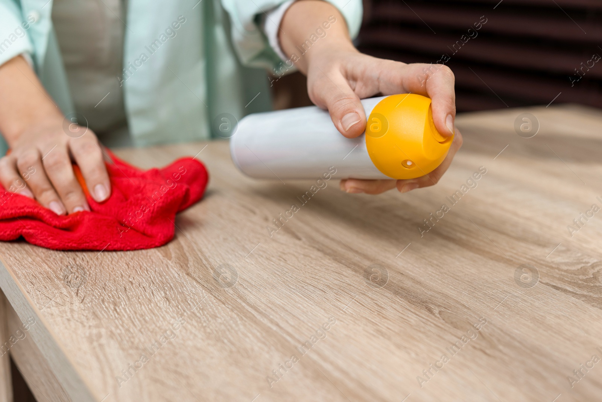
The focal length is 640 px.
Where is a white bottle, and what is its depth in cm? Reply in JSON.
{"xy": [326, 144], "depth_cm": 48.0}
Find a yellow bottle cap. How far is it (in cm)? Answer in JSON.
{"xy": [405, 136], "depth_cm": 42.2}
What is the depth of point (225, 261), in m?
0.460
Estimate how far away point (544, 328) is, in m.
0.387
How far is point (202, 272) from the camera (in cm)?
44.3
